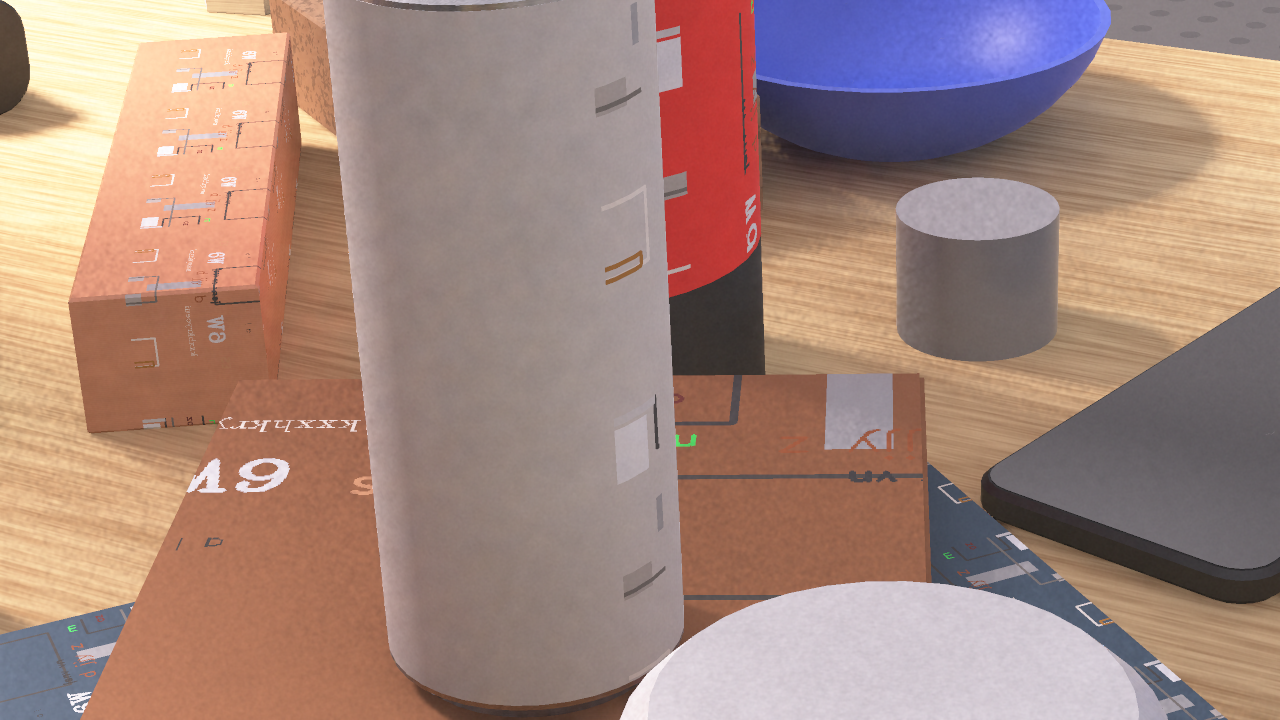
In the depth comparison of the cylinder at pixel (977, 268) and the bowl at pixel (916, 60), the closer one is the cylinder.
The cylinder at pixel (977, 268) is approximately 0.040 meters in width.
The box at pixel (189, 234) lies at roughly 0.694 meters from the camera.
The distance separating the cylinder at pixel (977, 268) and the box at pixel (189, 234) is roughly 0.196 meters.
